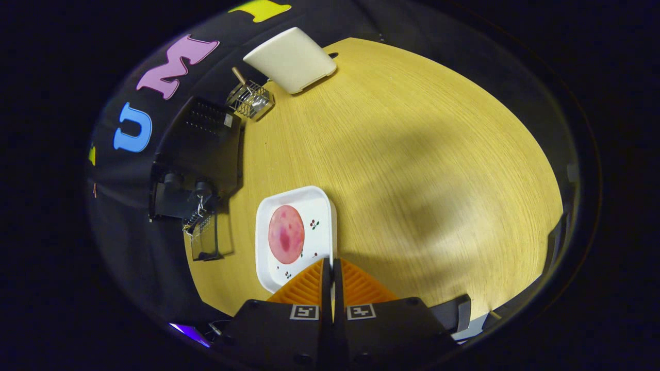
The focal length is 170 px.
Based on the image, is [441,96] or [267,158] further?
[267,158]

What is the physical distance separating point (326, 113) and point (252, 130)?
0.706ft

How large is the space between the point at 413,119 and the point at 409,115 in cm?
1.0

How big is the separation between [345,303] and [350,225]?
0.111 m

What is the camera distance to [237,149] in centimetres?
33.5

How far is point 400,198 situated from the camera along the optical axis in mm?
165

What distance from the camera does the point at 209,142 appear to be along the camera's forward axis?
0.259 metres

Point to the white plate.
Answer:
[319, 199]

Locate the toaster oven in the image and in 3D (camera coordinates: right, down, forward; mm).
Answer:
(198, 149), at (-254, -92, 231)

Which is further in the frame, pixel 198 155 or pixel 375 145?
pixel 198 155

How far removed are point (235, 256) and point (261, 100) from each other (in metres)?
0.405

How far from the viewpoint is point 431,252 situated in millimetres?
136

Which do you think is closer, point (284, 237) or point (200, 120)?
point (284, 237)

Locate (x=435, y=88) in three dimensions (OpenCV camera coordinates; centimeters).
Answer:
(14.7, -17.4, 16.6)

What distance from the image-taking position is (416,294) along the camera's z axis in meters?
0.128

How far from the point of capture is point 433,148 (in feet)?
0.519

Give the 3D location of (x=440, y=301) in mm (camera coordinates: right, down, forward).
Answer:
(111, 131, 112)

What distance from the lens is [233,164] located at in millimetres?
304

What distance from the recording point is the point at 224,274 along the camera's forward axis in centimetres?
29.2
